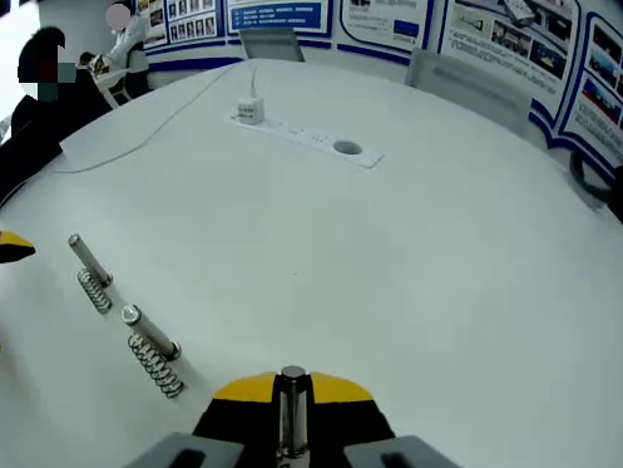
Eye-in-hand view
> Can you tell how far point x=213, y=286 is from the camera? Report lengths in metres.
0.189 meters
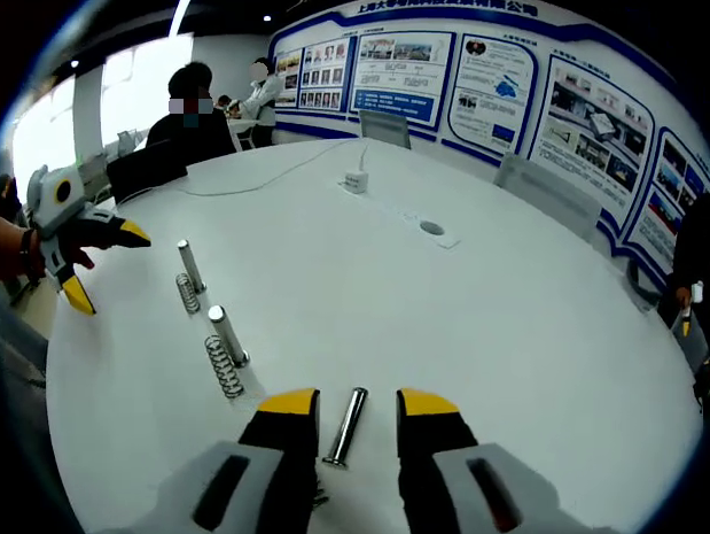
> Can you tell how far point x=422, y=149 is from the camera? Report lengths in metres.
2.028 meters
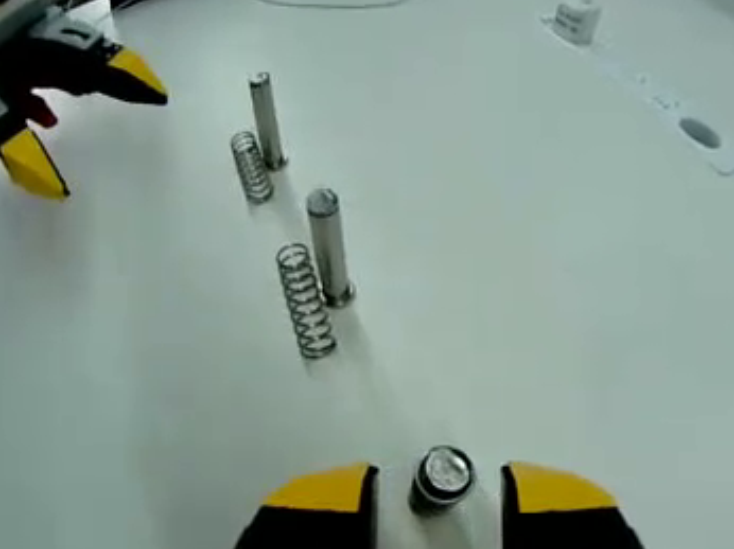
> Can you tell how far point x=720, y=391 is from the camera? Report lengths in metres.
0.156 meters
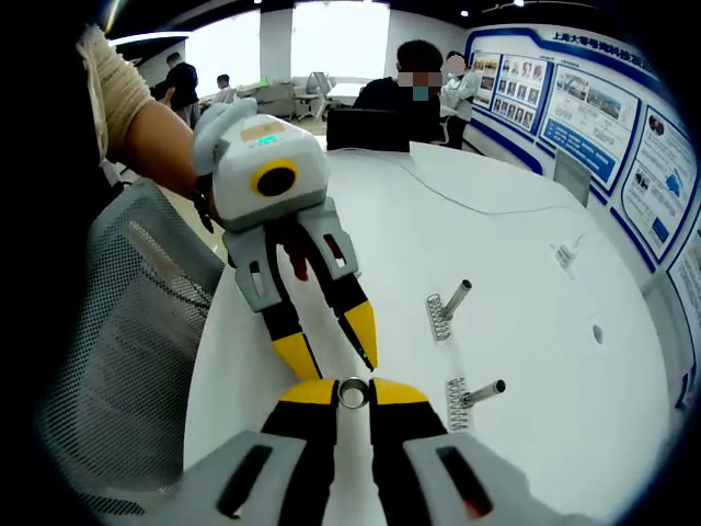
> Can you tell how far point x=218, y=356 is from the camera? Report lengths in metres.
0.194 meters
